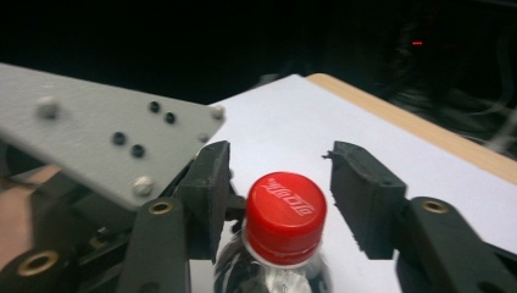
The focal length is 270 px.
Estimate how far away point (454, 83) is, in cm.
146.9
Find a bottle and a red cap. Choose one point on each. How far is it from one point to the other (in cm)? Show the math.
Bottle: at (259, 271), depth: about 8.9 cm
Red cap: at (285, 205), depth: about 8.1 cm
Offset in the image plane: about 2.6 cm
Depth offset = 8.9 - 8.1 = 0.8 cm
Straight-line distance = sqrt(offset in the image plane^2 + depth offset^2) = sqrt(2.6^2 + 0.8^2) = 2.7 cm
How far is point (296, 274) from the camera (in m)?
0.09
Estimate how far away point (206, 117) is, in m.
0.12
